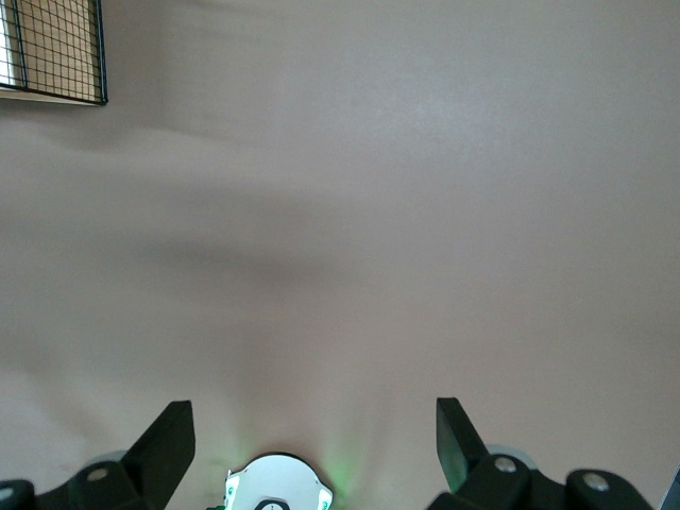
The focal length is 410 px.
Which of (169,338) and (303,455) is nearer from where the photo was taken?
(169,338)

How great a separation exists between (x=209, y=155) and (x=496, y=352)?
531 millimetres

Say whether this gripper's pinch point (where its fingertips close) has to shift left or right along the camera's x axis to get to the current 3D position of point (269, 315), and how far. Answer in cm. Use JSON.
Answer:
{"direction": "left", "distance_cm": 10.4}

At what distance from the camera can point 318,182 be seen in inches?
23.29

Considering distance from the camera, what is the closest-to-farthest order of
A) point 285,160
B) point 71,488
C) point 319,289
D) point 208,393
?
point 71,488 < point 285,160 < point 319,289 < point 208,393

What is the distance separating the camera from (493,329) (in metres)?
0.645

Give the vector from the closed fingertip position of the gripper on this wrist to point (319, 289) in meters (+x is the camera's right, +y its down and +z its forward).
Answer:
(-0.025, -0.009, 0.470)

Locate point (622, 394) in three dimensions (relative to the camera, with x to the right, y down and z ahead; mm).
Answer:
(459, 227, 669)

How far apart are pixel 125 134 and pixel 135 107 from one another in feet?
0.132

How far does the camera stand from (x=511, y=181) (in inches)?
23.06

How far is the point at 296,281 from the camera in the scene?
2.068 ft

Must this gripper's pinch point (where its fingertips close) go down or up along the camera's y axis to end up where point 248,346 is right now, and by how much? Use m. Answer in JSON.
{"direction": "down", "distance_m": 0.085}

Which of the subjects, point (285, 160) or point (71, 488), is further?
point (285, 160)

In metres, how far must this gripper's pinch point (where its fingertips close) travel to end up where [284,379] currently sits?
0.538

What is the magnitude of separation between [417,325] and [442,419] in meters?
0.517

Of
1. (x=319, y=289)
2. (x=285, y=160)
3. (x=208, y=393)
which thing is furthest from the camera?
(x=208, y=393)

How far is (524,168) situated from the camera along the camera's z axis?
1.906ft

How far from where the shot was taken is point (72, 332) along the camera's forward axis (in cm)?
66.1

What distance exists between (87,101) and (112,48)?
3.32 inches

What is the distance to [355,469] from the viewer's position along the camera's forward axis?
719 millimetres

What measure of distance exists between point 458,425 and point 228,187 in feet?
1.750

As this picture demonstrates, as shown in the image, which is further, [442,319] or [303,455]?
[303,455]

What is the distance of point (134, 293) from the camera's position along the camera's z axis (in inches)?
25.26

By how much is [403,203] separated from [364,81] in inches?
6.92

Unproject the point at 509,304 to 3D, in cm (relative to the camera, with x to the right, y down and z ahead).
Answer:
(25.7, 7.4, 63.3)

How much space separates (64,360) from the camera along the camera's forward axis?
26.59 inches

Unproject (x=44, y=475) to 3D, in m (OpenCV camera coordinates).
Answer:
(-0.539, 0.395, 0.737)
